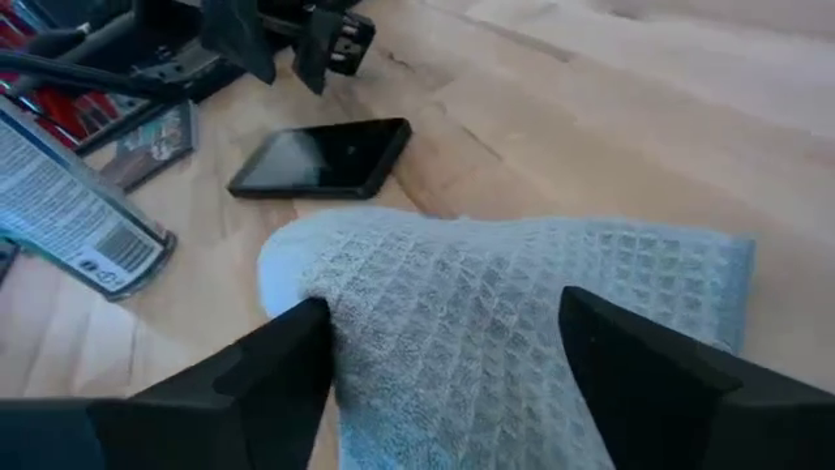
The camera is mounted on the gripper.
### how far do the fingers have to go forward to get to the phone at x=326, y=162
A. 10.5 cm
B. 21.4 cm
B.

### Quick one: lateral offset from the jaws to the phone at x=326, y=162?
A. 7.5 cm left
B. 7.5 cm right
A.

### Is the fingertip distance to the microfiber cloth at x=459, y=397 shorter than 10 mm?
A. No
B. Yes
A.

